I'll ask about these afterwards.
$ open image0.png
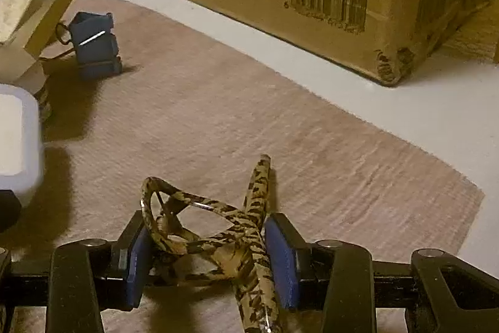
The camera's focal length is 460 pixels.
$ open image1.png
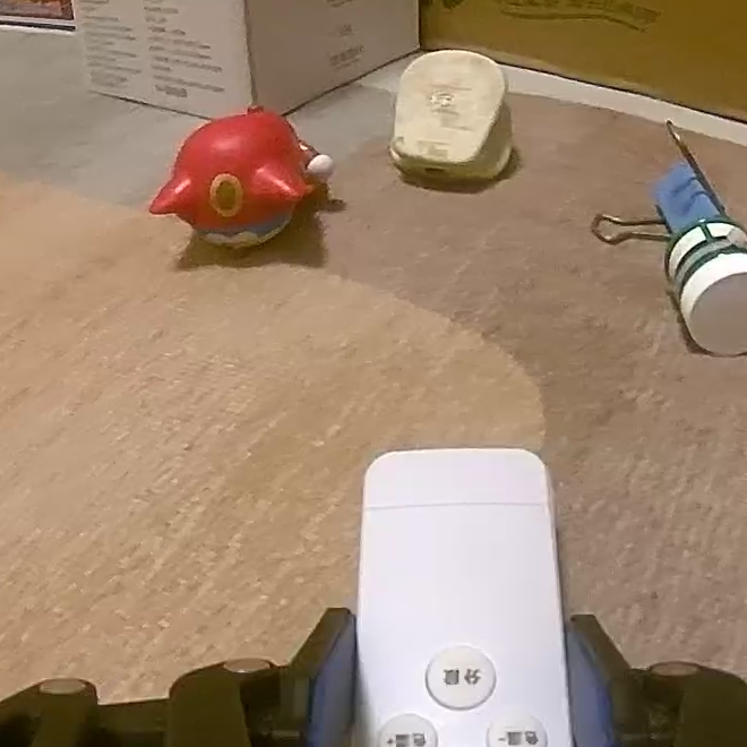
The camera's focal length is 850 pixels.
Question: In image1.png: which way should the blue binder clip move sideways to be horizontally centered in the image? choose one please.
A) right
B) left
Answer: B)

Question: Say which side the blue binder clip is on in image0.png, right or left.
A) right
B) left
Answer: B)

